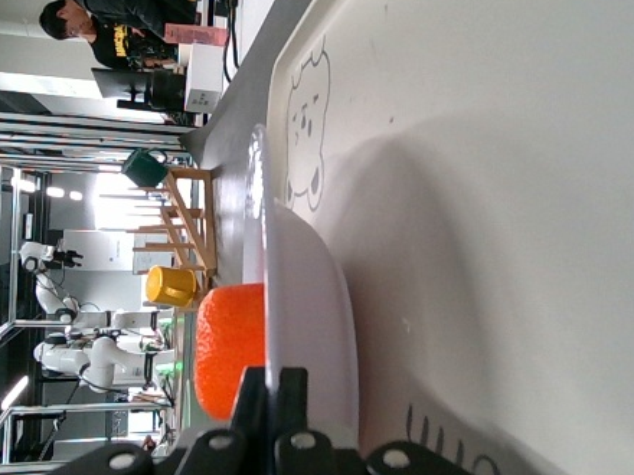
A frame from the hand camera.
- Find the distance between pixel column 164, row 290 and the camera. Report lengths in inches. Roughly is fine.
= 38
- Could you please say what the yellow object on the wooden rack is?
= A yellow mug.
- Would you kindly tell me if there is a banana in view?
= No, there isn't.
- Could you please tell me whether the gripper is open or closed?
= The gripper looks closed, with the rim of a dish between its fingers.
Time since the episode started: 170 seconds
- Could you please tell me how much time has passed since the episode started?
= 170 seconds have passed since the episode started.
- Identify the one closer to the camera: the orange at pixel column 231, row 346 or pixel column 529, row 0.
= pixel column 529, row 0
